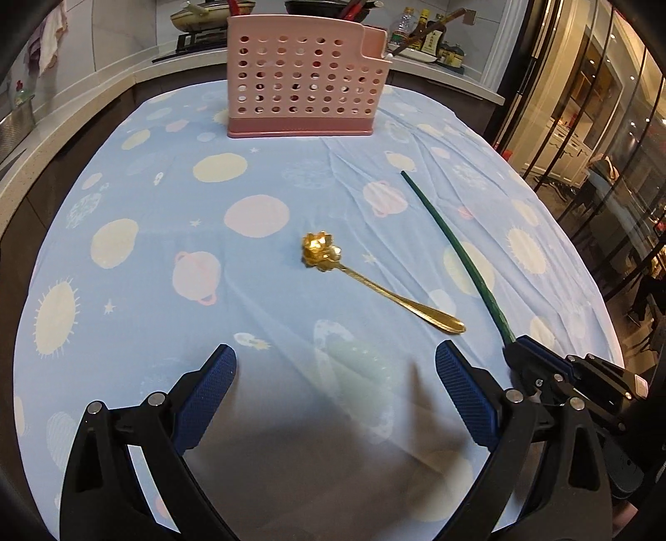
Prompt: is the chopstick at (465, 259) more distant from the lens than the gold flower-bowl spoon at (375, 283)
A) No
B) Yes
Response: B) Yes

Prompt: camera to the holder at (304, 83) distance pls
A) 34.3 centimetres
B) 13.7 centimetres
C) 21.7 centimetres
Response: C) 21.7 centimetres

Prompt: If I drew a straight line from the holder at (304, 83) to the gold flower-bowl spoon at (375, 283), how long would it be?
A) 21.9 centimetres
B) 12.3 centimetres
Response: A) 21.9 centimetres

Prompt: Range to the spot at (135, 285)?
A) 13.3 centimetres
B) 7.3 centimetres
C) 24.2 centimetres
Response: A) 13.3 centimetres

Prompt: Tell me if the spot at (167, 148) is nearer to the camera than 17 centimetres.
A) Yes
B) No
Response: B) No

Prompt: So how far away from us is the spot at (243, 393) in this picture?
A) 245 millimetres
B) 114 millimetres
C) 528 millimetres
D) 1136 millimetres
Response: B) 114 millimetres

